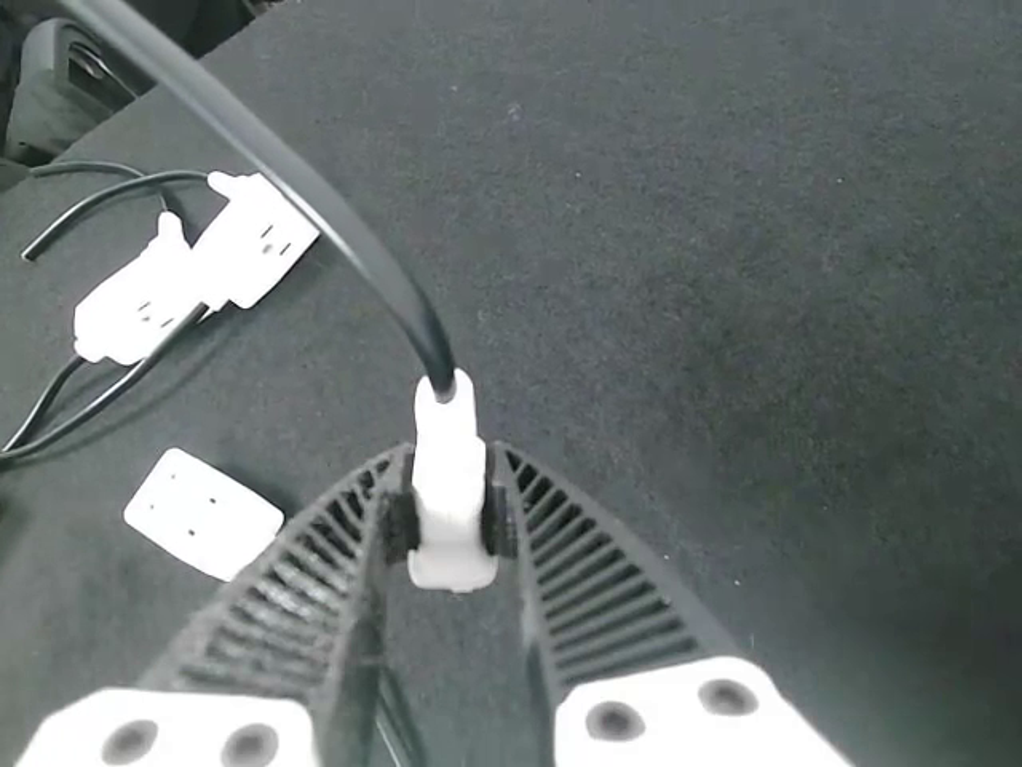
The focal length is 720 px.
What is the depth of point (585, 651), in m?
0.09
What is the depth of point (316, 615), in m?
0.09
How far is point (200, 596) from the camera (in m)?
0.24
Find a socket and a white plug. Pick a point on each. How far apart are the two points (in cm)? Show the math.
Socket: at (205, 512), depth ≈ 24.3 cm
White plug: at (449, 504), depth ≈ 12.5 cm
Difference in the image plane ≈ 9.3 cm
Depth difference = 24.3 − 12.5 = 11.8 cm
Distance = √(difference in the image plane² + depth difference²) = √(9.3² + 11.8²) = 15.0 cm
